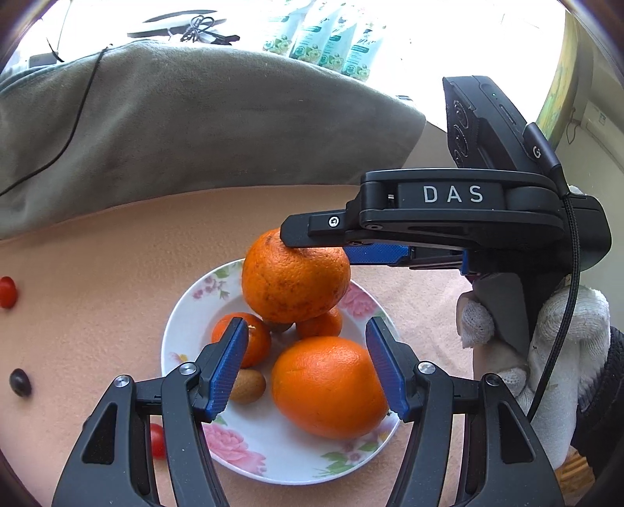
depth check: the flowered white plate at x=187, y=312 beyond the grey blanket at x=175, y=117?
A. Yes
B. No
-> B
Say which is more distant from the camera: pixel x=403, y=133 or the big orange at x=294, y=279.
A. pixel x=403, y=133
B. the big orange at x=294, y=279
-> A
In this picture, how far from the camera is pixel x=148, y=123?
A. 5.6 cm
B. 16.1 cm
C. 9.5 cm
-> B
Please give distance of the big orange at x=294, y=279 from the small brown fruit at x=247, y=392.
A. 7.8 cm
B. 14.5 cm
C. 27.0 cm
-> A
How much extra depth does pixel x=317, y=109 have over pixel x=171, y=353?
A. 22.1 cm
B. 36.7 cm
C. 60.9 cm
D. 13.3 cm
-> D
what's the real distance the grey blanket at x=175, y=117 to the flowered white plate at x=187, y=312
A. 4.3 cm
B. 17.9 cm
C. 8.8 cm
-> B
What's the camera depth reading for the small brown fruit at x=247, y=392?
A. 8.8 cm
B. 19.2 cm
C. 5.9 cm
D. 13.0 cm
-> D
